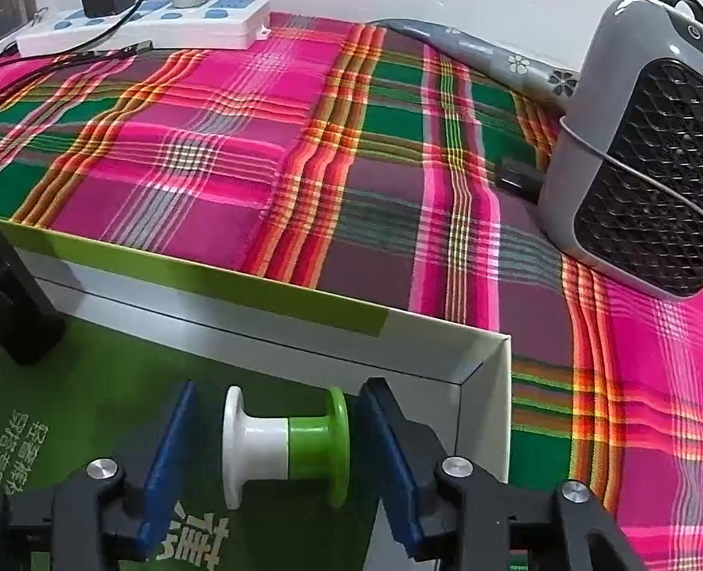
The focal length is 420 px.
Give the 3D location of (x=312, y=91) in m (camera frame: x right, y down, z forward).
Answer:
(-0.022, -0.126, 0.248)

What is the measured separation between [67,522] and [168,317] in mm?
92

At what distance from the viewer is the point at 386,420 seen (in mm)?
98

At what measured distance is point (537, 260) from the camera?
181 millimetres

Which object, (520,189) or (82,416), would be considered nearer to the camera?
(82,416)

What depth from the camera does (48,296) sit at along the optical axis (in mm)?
133

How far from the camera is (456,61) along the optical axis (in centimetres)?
31.6

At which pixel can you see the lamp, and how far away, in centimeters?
[15, 297], 9.8 centimeters

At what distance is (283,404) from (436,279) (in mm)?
81

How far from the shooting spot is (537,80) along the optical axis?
272 millimetres

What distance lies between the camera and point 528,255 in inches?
7.14

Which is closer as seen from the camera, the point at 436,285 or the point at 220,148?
the point at 436,285

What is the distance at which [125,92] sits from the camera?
0.224 meters

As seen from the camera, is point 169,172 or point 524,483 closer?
point 524,483

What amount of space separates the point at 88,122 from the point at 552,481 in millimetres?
291

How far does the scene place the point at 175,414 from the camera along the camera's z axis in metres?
0.093

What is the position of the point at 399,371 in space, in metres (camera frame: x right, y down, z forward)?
(0.016, 0.029, 0.137)

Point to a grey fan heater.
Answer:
(670,156)

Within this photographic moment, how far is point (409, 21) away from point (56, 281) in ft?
1.169
